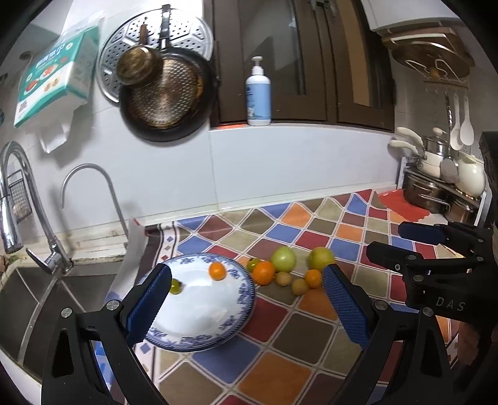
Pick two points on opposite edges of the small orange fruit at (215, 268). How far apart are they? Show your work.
Real size ≈ 3.5 cm
Endpoints: (212, 262), (221, 279)
Size in pixels = √((221 - 212)² + (279 - 262)²) = 19 px
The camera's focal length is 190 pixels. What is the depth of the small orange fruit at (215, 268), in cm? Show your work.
Depth = focal length · real size / size in pixels = 190 · 3.5 / 19 = 35.0 cm
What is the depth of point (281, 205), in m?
0.510
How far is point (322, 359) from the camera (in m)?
0.179
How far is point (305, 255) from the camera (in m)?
0.382
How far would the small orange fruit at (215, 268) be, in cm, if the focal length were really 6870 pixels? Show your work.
Depth = focal length · real size / size in pixels = 6870 · 3.5 / 19 = 1265.5 cm
